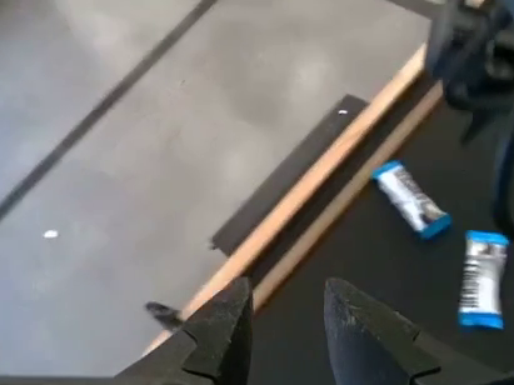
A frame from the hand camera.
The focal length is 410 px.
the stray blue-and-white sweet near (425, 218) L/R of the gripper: Right.
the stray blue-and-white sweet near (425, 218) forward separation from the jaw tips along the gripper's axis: 11.3 inches.
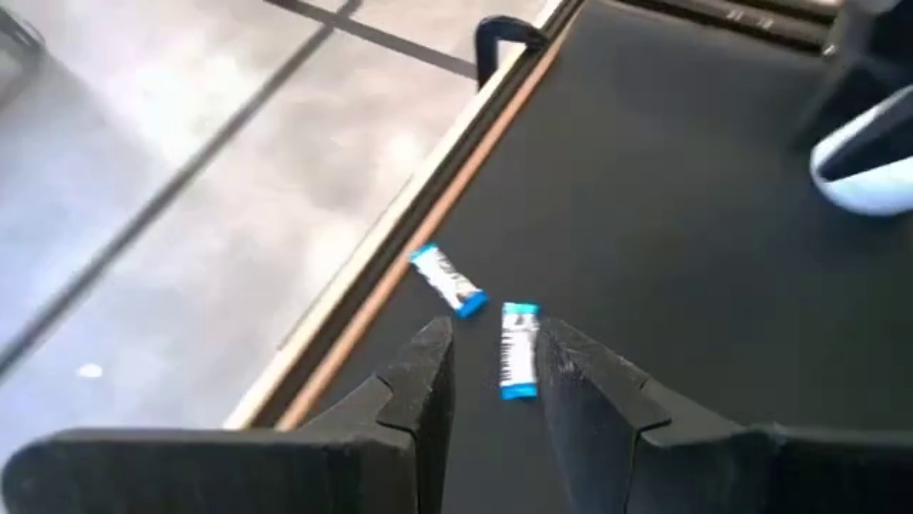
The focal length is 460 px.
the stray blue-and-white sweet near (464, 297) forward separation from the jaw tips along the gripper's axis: 13.0 inches.
